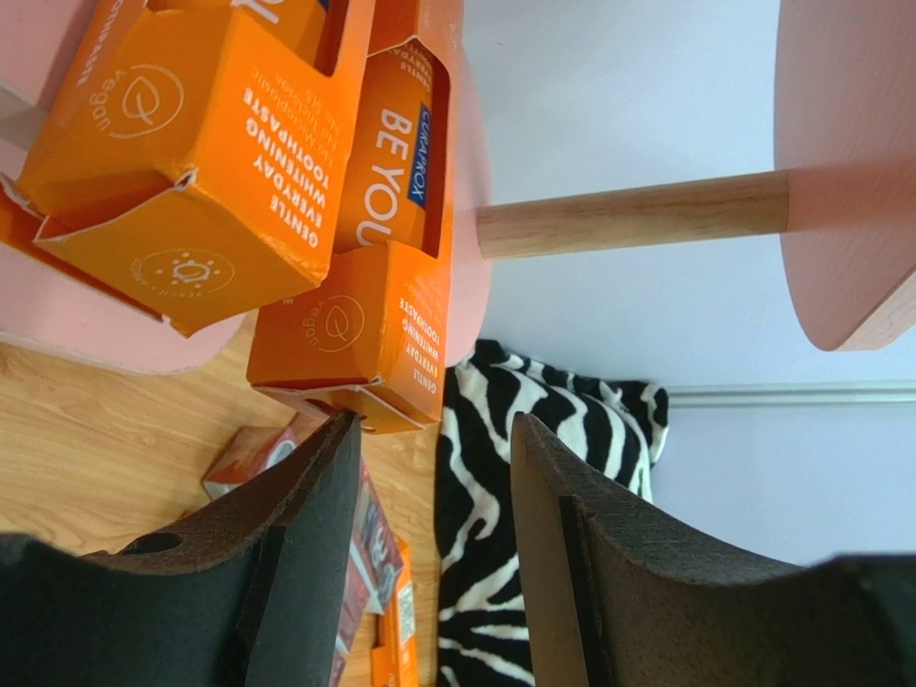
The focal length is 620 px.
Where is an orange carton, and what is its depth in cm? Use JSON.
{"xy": [173, 197], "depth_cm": 8.9}
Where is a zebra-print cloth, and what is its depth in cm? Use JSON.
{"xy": [605, 416], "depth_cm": 93.9}
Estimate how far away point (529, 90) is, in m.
0.434
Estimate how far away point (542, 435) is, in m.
0.125
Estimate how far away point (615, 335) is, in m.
0.837
